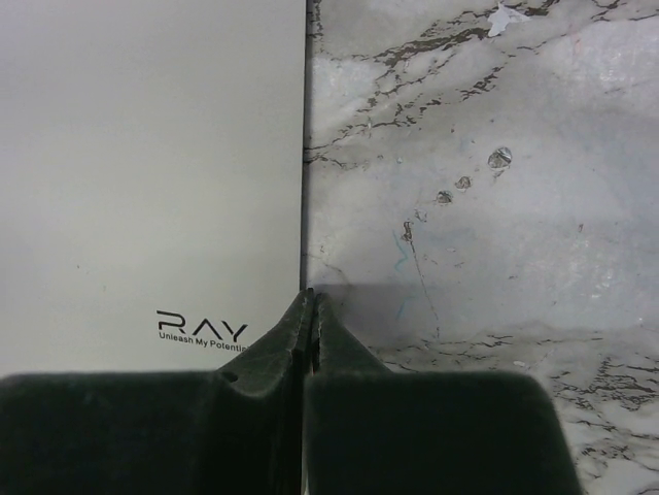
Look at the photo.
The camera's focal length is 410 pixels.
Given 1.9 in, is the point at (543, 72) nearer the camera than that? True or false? False.
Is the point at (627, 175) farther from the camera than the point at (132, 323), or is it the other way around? The point at (132, 323).
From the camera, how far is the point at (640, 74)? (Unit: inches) 4.1 in.
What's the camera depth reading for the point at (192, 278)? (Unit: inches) 6.4 in.
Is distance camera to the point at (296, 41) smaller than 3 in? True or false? False.
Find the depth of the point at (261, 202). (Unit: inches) 5.7 in.
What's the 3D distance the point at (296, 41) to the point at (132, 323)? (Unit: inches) 5.3 in.
